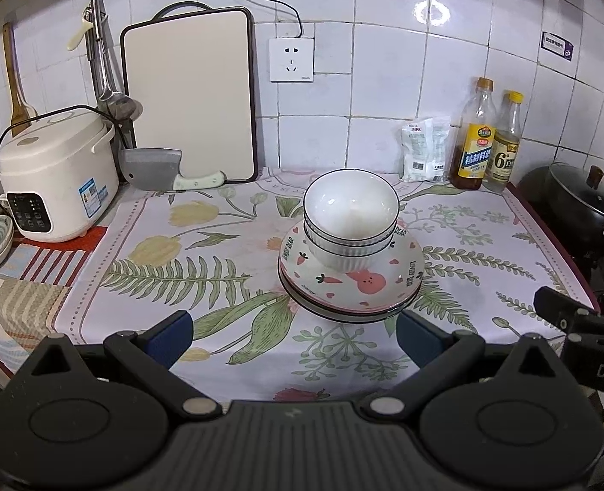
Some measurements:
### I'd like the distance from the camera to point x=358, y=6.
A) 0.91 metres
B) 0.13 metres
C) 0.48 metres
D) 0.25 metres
C)

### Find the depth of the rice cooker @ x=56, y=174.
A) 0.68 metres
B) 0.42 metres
B)

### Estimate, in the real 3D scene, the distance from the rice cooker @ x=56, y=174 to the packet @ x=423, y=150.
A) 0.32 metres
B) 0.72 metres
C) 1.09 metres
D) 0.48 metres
B)

